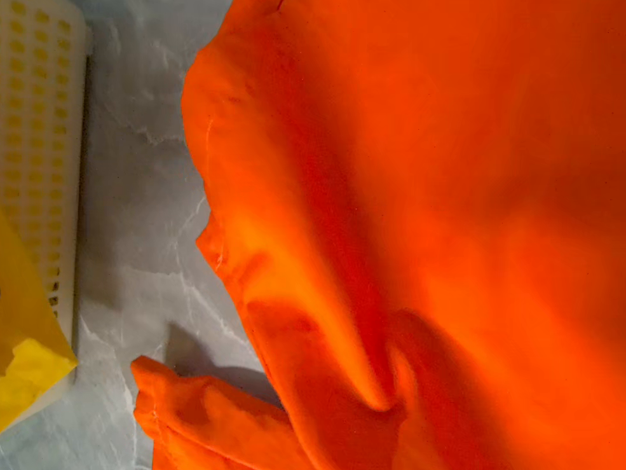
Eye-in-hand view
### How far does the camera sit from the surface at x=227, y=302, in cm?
24.3 centimeters

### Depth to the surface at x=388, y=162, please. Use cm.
16.6 centimeters

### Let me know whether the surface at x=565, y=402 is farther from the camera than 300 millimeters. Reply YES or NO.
NO

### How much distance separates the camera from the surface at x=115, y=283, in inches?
12.8 inches

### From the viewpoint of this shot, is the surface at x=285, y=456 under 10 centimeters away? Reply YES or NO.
NO

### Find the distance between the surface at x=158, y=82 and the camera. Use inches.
11.3 inches

